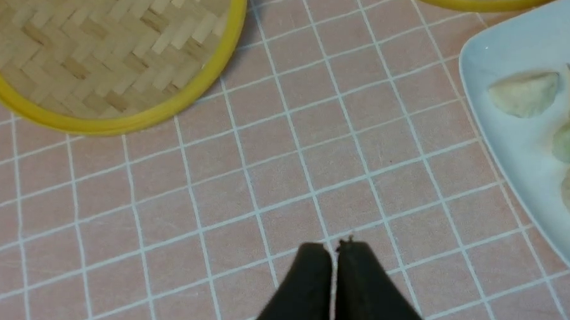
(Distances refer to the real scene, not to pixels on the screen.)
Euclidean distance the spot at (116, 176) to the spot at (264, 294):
7 inches.
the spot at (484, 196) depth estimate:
17 inches.
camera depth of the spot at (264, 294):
17 inches.
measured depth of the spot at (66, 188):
20 inches.
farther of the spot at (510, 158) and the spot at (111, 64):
The spot at (111, 64).
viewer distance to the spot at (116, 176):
20 inches.
